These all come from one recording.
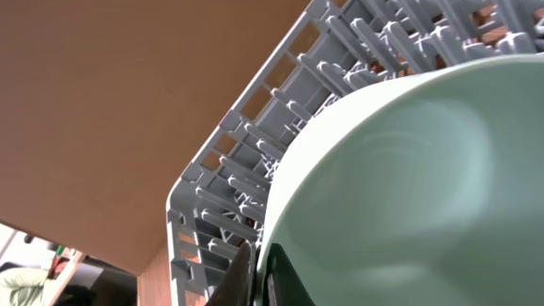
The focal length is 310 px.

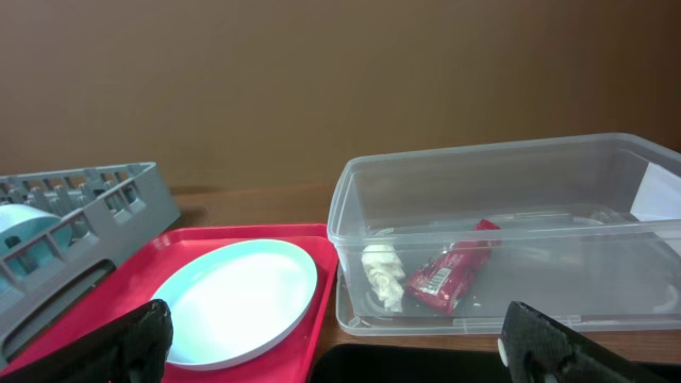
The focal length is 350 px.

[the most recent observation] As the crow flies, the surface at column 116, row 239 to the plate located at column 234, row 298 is 247 mm.
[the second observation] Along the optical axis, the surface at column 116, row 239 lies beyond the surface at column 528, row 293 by 223 mm.
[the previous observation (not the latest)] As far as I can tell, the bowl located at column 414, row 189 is 157 mm from the camera.
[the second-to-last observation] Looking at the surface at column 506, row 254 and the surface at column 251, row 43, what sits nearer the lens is the surface at column 506, row 254.
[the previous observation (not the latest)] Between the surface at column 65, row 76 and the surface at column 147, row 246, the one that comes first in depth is the surface at column 65, row 76.
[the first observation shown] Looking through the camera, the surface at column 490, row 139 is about 138 mm away.
